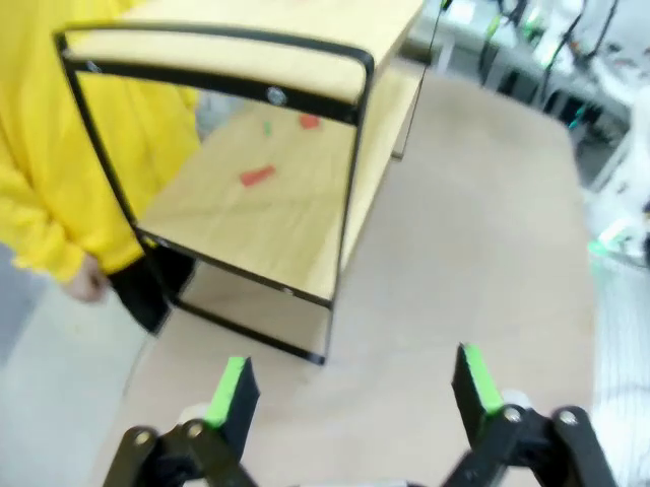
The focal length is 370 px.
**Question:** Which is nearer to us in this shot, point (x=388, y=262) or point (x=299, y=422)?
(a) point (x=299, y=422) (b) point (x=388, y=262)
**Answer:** a

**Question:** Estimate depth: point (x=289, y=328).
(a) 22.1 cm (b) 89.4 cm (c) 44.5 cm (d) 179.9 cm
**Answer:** c

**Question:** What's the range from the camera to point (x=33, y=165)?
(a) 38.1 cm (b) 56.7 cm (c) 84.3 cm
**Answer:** a

